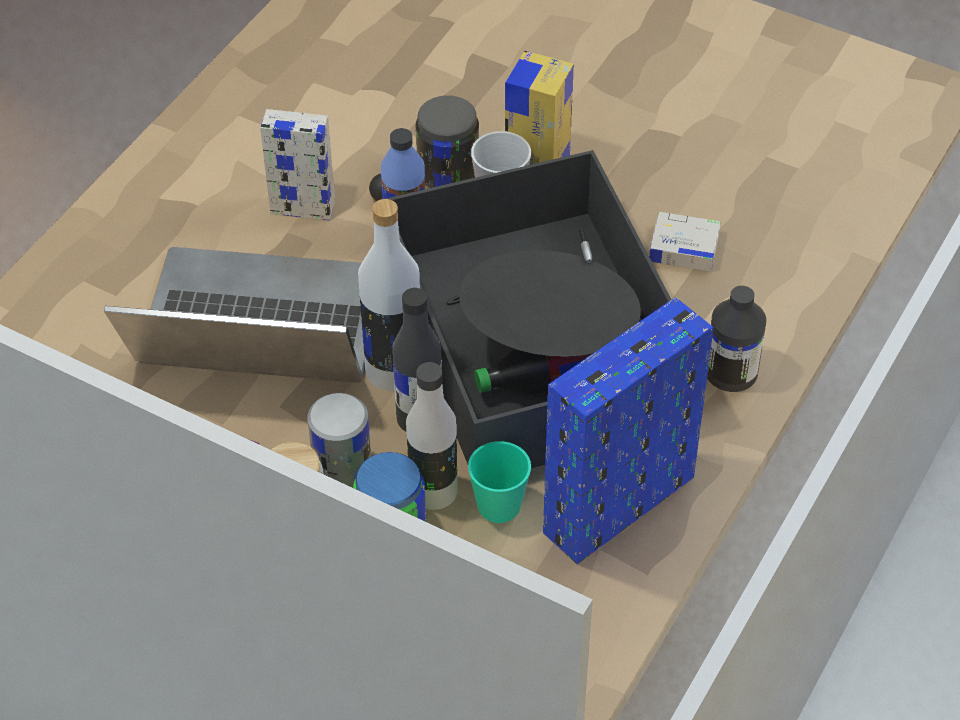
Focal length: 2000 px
From the viewpoint of this shot, is the bottle at (x=736, y=341) under 11 feet away?
yep

From the viewpoint of this shot, is the laptop at (x=255, y=298) under 20 feet away?
yep

From the viewpoint of this shot, is the can at (x=340, y=435) under 5 feet away?
nope

